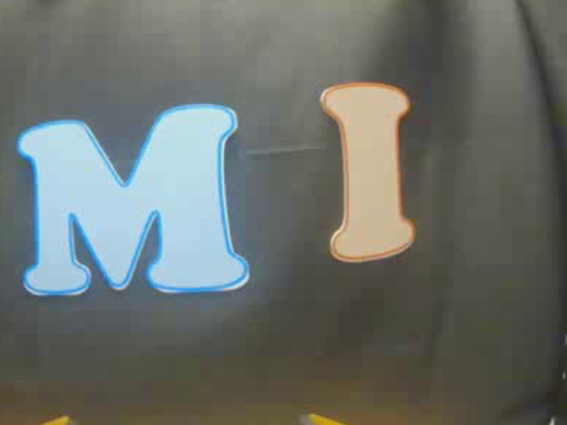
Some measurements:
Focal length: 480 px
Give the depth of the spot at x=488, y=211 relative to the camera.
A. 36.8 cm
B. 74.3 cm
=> B
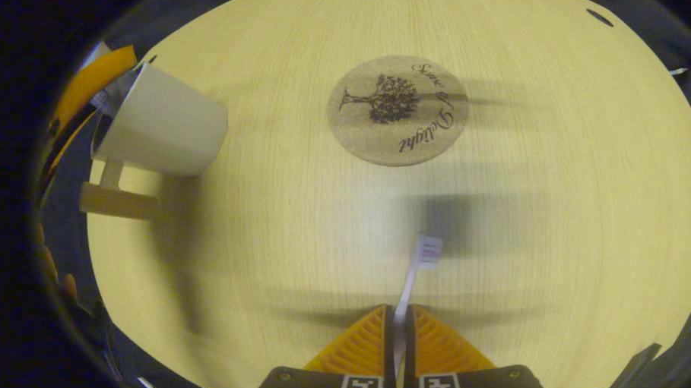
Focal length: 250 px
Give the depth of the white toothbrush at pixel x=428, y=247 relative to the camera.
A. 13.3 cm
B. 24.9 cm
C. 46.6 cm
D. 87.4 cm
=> A
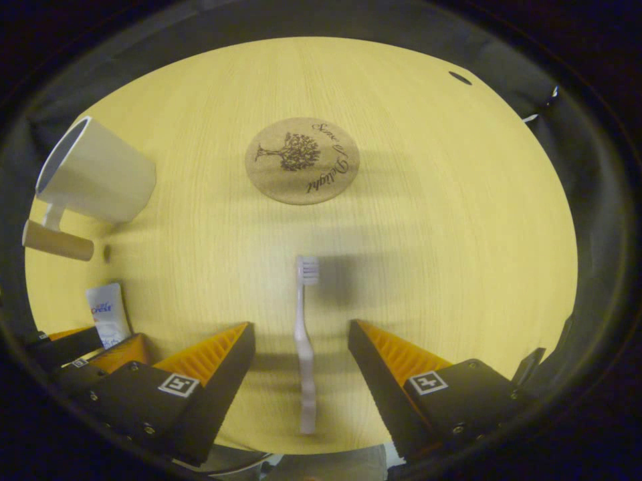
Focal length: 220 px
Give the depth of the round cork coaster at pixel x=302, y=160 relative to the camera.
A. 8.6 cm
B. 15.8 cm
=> B
